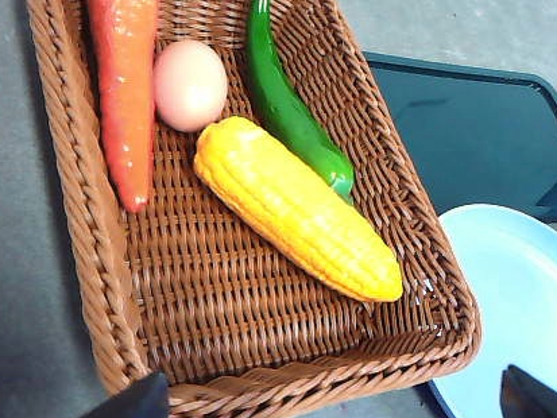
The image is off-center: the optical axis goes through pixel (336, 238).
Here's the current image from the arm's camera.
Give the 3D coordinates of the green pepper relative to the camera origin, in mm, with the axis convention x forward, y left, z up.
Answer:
(379, 34, 78)
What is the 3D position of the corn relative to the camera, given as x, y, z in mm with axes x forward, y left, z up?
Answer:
(319, 42, 33)
